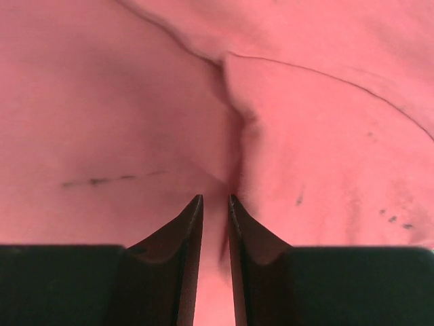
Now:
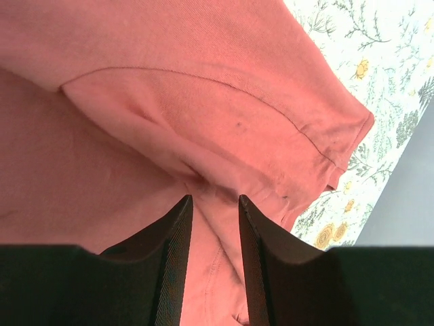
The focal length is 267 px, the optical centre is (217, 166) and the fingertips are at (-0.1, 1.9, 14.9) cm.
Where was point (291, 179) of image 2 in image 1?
[422, 207]
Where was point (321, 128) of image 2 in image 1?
out of view
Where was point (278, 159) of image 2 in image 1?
[409, 180]
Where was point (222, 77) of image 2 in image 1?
[361, 82]
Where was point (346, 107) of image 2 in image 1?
out of view
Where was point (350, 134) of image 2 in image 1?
out of view
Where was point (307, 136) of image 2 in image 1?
out of view
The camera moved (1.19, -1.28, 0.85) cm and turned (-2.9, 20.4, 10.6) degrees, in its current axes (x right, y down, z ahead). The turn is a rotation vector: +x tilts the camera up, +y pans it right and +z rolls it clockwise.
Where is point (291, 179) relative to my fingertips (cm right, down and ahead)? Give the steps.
Match in image 1: (422, 207)
Lens distortion: small
With the camera's turn undone = (422, 207) rotated by (2.9, -20.4, -10.6) degrees = (301, 164)
Disparity in y = 164 - 179 = -15 px
Pixels from centre = 164 - 166 = -2 px
Depth = (focal length × move down - pixels from centre × move ahead) / disparity = (267 × (-1.28) - (-2) × 0.85) / (-15) = (-341.76 - (-1.7)) / (-15) = -340.06 / (-15) = 22.7 cm
Right of the camera = (x - centre x) × depth / focal length = (291 - 217) × 22.7 / 267 = 6.3 cm
Down from the camera = (y - centre y) × depth / focal length = (179 - 166) × 22.7 / 267 = 1.1 cm
From the fingertips = (right, down, depth) - fingertips = (6.3, 1.1, 22.7) - (-0.1, 1.9, 14.9) = (6.4, -0.8, 7.8) cm
Would closing now pinch that exact spot? no
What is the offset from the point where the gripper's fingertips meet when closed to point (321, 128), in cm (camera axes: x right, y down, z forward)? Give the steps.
Match in image 1: out of view, so can't triangulate
Depth by eye ≈ 21.9 cm
Right of the camera = (x - centre x) × depth / focal length = (321 - 217) × 21.9 / 267 = 8.5 cm
Down from the camera = (y - centre y) × depth / focal length = (128 - 166) × 21.9 / 267 = -3.1 cm
From the fingertips = (right, down, depth) - fingertips = (8.5, -3.1, 21.9) - (-0.1, 1.9, 14.9) = (8.6, -5.0, 7.0) cm
Would closing now pinch that exact spot? no
